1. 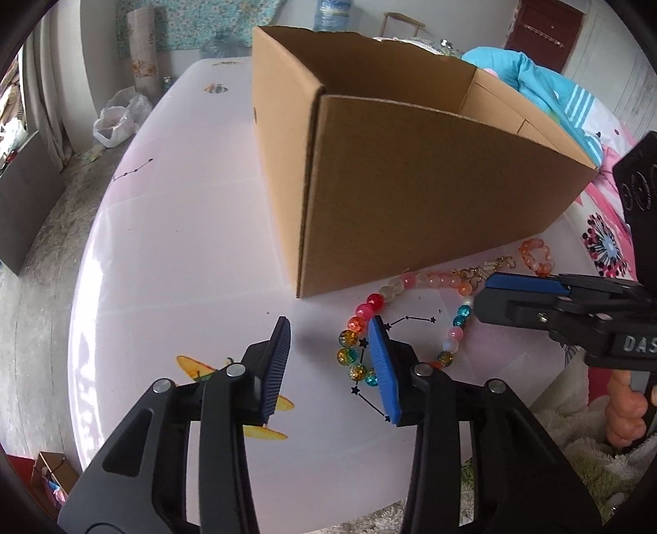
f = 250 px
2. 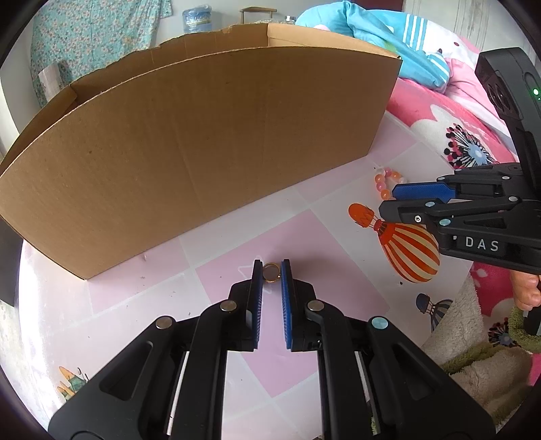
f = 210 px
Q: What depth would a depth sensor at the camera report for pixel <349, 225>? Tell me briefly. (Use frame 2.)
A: Looking through the camera, pixel <349, 225> is about 14.9 cm away.
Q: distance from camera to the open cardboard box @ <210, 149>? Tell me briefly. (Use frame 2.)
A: The distance from the camera to the open cardboard box @ <210, 149> is 9.8 cm.
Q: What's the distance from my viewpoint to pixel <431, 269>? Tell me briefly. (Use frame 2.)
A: Measured from the camera, pixel <431, 269> is 12.6 cm away.
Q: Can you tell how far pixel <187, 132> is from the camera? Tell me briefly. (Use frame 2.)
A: Seen from the camera, pixel <187, 132> lies at a depth of 8.3 cm.
